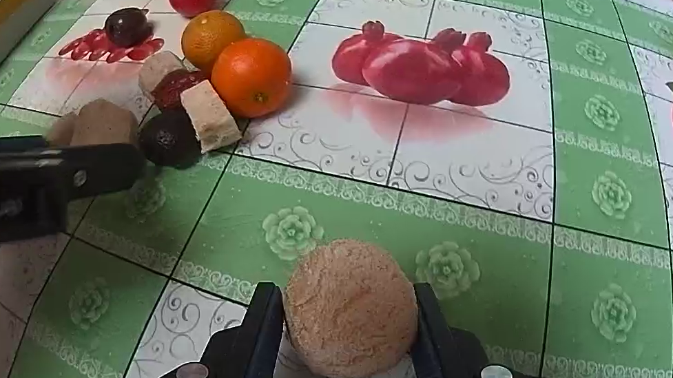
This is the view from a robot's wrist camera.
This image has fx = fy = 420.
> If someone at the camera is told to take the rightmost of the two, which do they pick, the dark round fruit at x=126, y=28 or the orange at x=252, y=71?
The orange
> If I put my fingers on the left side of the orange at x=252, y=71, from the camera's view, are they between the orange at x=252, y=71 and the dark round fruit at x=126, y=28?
Yes
